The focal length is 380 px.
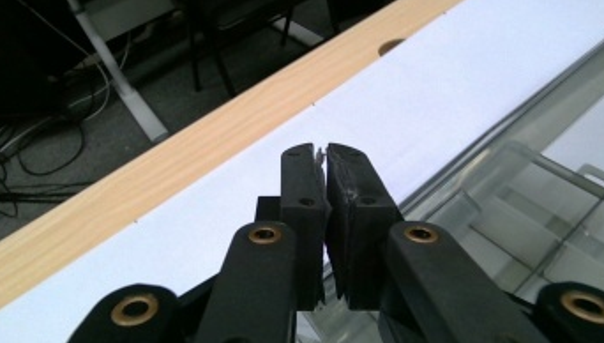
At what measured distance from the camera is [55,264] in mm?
331

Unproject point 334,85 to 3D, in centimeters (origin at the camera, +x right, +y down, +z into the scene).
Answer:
(3.7, -9.7, 43.6)

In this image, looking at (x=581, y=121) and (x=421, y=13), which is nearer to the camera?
(x=581, y=121)

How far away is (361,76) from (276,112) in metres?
0.10

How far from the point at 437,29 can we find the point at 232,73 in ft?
4.12

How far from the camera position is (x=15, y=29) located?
1.35m

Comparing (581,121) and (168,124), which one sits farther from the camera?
(168,124)

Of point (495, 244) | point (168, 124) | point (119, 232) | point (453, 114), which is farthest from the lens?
point (168, 124)

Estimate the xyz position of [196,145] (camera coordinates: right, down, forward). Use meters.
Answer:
(-0.112, -0.027, 0.405)

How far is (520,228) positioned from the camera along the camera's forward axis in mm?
262

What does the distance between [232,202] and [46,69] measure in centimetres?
163.2

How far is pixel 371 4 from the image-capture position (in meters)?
1.37

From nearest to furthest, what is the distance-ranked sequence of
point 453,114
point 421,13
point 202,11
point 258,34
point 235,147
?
point 453,114
point 235,147
point 421,13
point 202,11
point 258,34

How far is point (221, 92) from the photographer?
151.7 centimetres

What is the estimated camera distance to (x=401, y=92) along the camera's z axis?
0.38 meters

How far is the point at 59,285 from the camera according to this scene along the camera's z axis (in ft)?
0.96

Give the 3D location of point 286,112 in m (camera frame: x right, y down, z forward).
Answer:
(-0.017, -0.064, 0.418)

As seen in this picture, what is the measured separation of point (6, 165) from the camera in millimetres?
1399

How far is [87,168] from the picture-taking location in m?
1.33

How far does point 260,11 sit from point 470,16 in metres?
0.75

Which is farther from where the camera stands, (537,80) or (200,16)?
(200,16)

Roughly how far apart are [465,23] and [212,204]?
0.34 metres

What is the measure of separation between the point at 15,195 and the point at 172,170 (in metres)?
1.25
